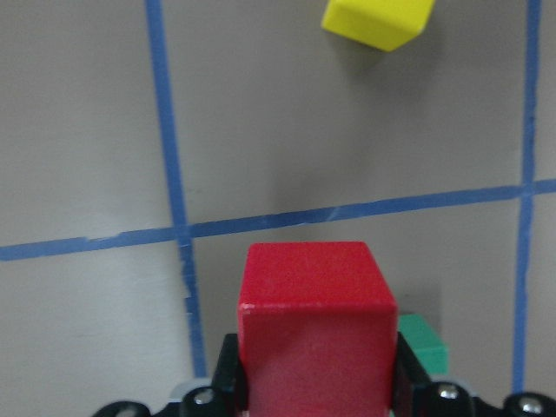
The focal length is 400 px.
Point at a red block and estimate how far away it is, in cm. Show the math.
Location: (317, 310)
Endpoints: (239, 329), (395, 329)
Span in the image = 395 - 239 = 156 px
Real span: about 4.7 cm
Distance from the camera = focal length * real span / span in the image = 400 * 4.7 / 156 = 12.1 cm
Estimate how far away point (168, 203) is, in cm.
26.8
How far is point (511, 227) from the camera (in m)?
0.288
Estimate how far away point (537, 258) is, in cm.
29.4
